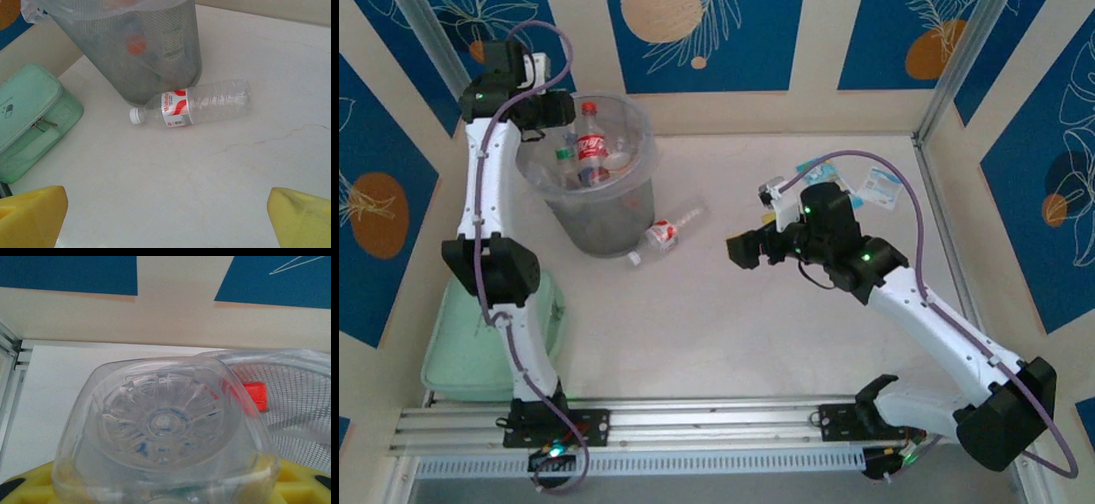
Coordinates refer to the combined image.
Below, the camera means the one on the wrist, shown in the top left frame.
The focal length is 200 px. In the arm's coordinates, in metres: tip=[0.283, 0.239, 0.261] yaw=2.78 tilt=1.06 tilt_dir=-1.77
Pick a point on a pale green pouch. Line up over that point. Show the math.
Pale green pouch: at (31, 119)
Going straight down, the gripper lands at: (212, 236)
Error right in the picture: about -0.338 m
Error up in the picture: about 0.209 m
Picture right, in the arm's axes = (cos(yaw), sin(yaw)) = (cos(2.78), sin(2.78)) = (-0.935, 0.354)
Picture up, in the arm's axes = (-sin(yaw), cos(yaw)) = (-0.354, -0.935)
Move = error right * picture right + error up * picture up = -0.338 * (-0.935, 0.354) + 0.209 * (-0.354, -0.935) = (0.242, -0.315) m
New position = tip + move = (0.283, 0.239) + (0.242, -0.315) = (0.525, -0.076) m
Length of the move = sqrt(0.242^2 + (-0.315)^2) = 0.397 m
Lined up to begin with (within 0.02 m)? 0.397 >= 0.02, so no
